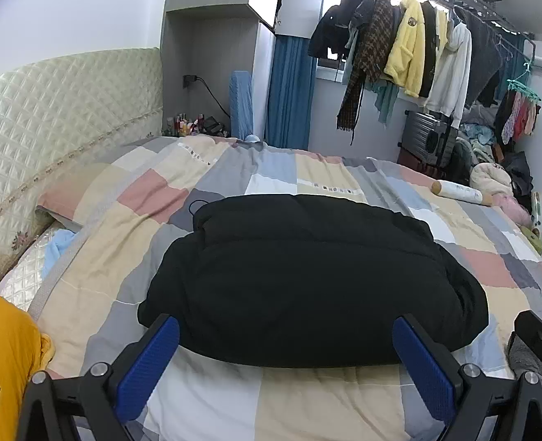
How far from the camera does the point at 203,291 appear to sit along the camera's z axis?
0.888ft

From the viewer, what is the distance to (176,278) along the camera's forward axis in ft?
0.918

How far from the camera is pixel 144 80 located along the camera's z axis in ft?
3.059

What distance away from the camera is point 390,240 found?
36.3cm

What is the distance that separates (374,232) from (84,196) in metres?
0.713

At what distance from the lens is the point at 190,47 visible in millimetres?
1290

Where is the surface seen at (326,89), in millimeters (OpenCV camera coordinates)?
(500, -1234, 2106)

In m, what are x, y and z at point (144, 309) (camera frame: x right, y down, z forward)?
(-0.147, 0.098, 0.253)

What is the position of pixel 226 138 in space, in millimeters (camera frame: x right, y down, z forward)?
(-218, -400, 1185)

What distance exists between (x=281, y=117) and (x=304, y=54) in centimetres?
64.2

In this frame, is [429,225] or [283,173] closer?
[429,225]

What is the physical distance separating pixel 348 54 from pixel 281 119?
0.865 meters

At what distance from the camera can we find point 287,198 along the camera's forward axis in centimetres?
42.8

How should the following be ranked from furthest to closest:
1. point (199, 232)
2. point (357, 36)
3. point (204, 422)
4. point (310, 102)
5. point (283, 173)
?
point (310, 102) > point (357, 36) > point (283, 173) > point (199, 232) > point (204, 422)

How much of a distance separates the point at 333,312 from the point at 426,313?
0.139 m

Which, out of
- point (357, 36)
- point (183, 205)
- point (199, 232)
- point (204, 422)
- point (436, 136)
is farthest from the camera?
point (436, 136)

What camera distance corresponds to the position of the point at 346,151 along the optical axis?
7.973 ft

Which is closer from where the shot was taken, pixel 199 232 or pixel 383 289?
pixel 383 289

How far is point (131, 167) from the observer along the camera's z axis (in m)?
0.697

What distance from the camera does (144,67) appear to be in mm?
902

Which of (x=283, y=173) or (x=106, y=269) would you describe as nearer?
(x=106, y=269)

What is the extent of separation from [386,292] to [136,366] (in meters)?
0.295

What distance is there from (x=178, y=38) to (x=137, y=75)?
0.491 m
